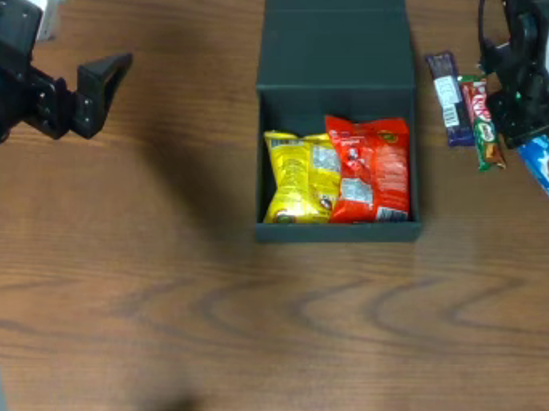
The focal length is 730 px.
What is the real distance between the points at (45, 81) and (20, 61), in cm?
2.9
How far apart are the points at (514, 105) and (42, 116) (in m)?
0.511
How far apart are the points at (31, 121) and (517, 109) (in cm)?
52.1
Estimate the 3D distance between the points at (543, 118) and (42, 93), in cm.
53.5
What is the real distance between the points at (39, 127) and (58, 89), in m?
0.062
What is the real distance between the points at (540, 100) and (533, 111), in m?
0.028
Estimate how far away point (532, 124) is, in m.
0.866
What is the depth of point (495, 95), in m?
0.883
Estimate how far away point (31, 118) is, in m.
0.632
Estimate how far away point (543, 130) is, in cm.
87.0
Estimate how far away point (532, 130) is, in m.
0.863
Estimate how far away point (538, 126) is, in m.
0.865
